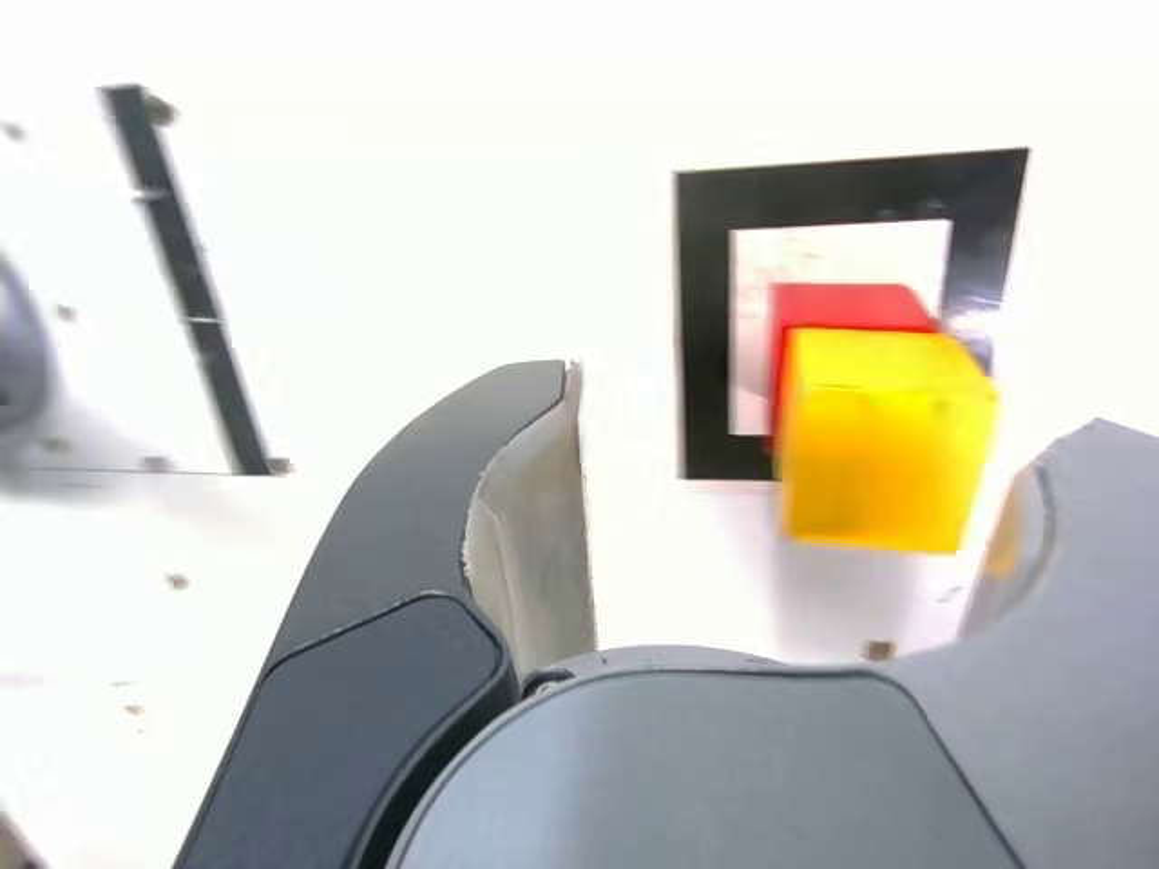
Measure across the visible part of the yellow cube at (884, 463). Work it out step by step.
Physical size ≈ 5.3 cm
Endpoints: (877, 546), (896, 334)
Apparent size = √((896 - 877)² + (546 - 334)²) = 213 px
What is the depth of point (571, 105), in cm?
21.0
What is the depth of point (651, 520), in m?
0.271
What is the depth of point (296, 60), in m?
0.221
